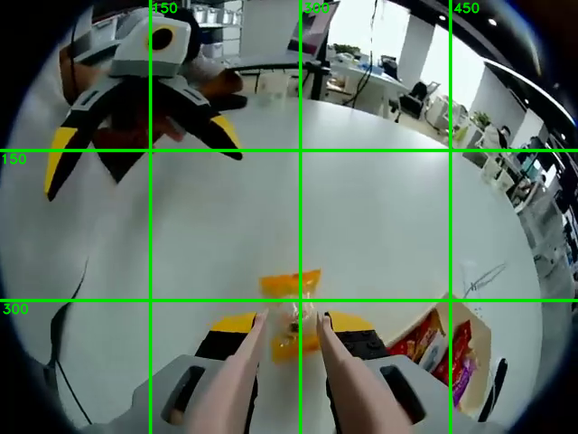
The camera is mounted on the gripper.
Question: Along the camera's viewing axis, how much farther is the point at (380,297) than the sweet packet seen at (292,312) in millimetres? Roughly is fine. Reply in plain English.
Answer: Looks like 28 millimeters.

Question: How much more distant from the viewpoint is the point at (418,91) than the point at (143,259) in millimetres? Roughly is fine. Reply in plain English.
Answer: 1212 millimeters more distance.

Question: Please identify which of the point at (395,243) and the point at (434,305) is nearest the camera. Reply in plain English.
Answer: The point at (434,305).

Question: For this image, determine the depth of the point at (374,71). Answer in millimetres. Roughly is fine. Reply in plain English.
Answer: Maybe 1481 millimeters.

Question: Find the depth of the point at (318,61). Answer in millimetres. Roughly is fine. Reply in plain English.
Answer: About 414 millimeters from the camera.

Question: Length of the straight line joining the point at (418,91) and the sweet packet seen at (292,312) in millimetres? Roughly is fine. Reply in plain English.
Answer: 2411 millimeters or so.

